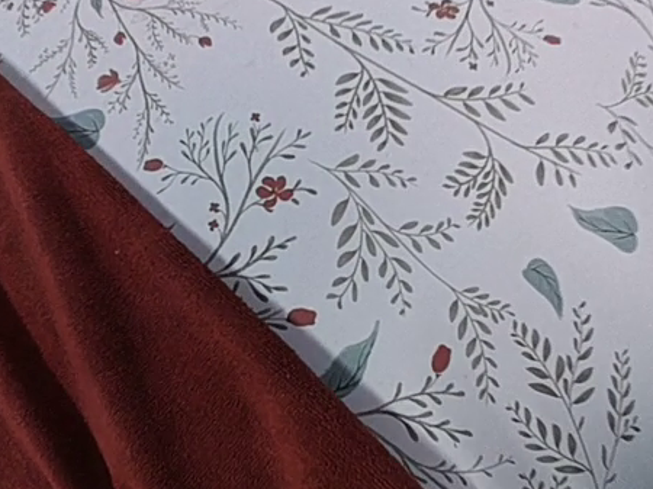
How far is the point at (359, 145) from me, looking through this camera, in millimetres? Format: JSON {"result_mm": 185}
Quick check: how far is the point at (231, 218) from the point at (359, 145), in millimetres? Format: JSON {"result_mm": 55}
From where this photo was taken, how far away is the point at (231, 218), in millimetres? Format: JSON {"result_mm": 180}
